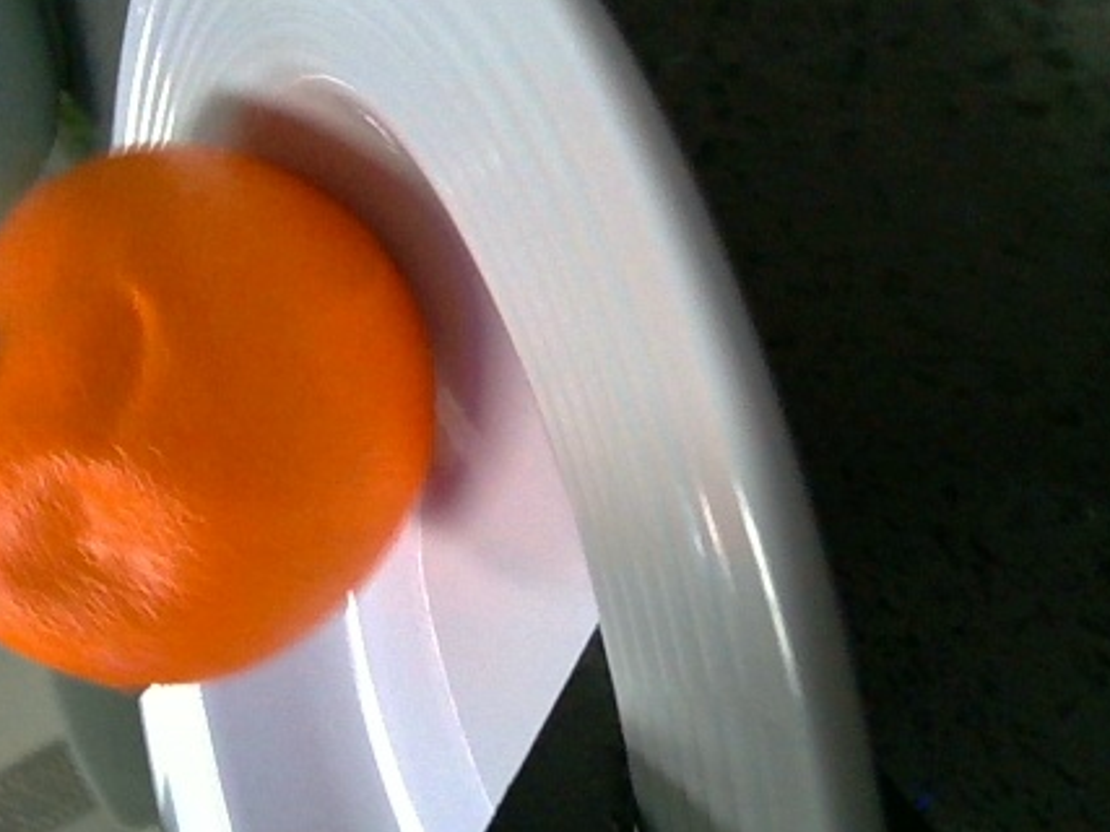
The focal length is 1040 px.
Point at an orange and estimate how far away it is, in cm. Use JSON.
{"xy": [167, 435], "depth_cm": 11.8}
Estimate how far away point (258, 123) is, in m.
0.153
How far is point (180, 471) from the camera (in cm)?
11.9
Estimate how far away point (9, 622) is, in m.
0.129
